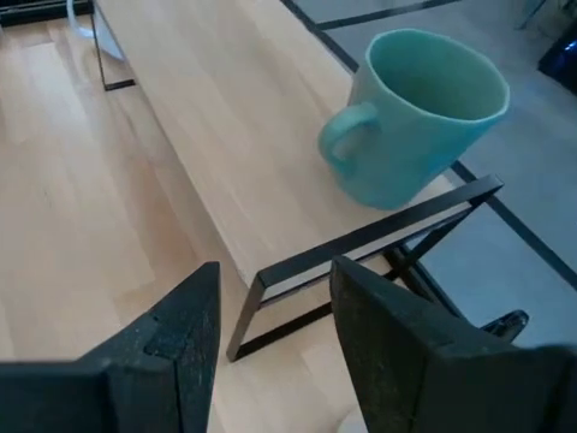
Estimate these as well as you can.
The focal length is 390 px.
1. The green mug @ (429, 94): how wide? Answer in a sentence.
The span of the green mug @ (429, 94) from edge to edge is 7.8 cm.
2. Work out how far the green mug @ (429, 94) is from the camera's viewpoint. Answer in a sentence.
Measured from the camera, the green mug @ (429, 94) is 26.5 cm away.
